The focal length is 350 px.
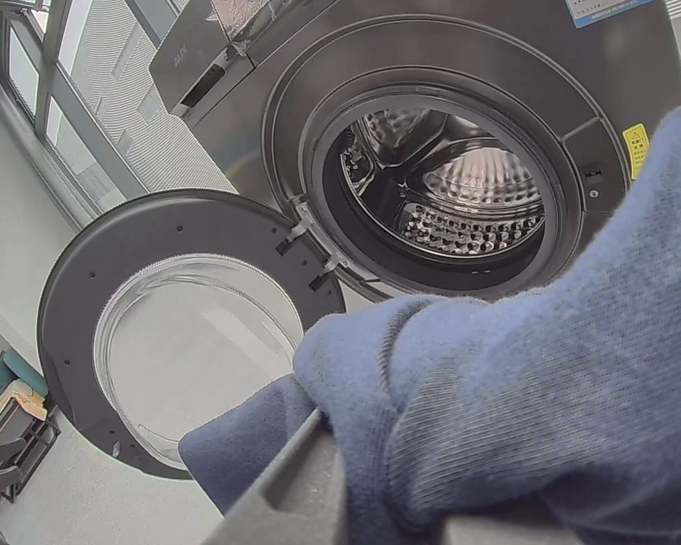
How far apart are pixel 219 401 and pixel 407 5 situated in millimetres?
543

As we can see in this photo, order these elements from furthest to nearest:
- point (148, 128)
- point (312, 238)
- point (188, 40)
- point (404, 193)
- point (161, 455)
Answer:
1. point (148, 128)
2. point (404, 193)
3. point (312, 238)
4. point (161, 455)
5. point (188, 40)

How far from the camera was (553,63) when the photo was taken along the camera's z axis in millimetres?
207

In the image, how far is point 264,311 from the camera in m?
0.477

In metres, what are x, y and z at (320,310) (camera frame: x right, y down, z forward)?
(-0.030, 0.059, 0.546)

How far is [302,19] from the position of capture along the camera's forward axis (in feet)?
0.902

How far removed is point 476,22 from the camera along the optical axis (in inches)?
8.40

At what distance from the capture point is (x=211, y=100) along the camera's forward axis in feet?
1.389

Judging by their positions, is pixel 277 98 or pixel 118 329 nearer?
pixel 277 98

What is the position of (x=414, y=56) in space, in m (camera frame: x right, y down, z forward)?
(0.063, -0.189, 0.265)

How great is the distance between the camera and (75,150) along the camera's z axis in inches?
105.91

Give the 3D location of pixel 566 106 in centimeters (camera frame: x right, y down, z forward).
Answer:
(18.8, -13.2, 23.0)

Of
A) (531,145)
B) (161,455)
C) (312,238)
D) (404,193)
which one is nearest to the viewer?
(531,145)

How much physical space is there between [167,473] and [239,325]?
28.1 cm

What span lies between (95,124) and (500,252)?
9.122 ft

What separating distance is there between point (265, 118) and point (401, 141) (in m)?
0.361

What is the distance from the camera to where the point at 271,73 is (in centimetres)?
34.5

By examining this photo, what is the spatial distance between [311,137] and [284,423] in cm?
36.2

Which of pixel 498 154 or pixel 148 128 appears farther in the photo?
pixel 148 128

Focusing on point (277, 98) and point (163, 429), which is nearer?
point (277, 98)

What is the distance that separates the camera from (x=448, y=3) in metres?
0.210

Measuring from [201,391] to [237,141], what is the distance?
35.8cm

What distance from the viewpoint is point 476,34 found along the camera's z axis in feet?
0.728
